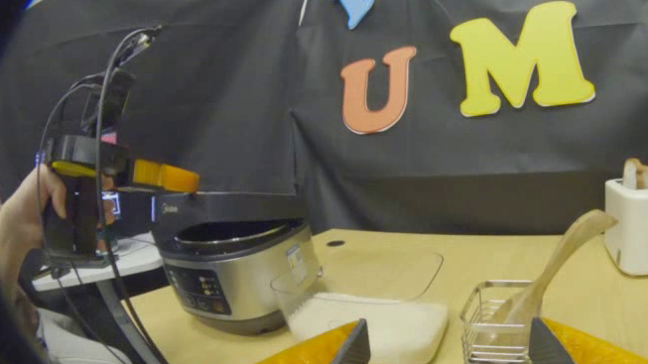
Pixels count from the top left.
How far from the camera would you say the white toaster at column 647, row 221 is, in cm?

About 30.8 cm.

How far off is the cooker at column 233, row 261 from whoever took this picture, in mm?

Roughly 430 mm from the viewpoint.

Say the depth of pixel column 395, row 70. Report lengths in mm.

About 982 mm.

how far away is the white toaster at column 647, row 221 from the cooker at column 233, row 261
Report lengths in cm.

Roughly 62.1 cm in a straight line.

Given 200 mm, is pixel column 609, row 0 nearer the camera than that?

No

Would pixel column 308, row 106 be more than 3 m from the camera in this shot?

No

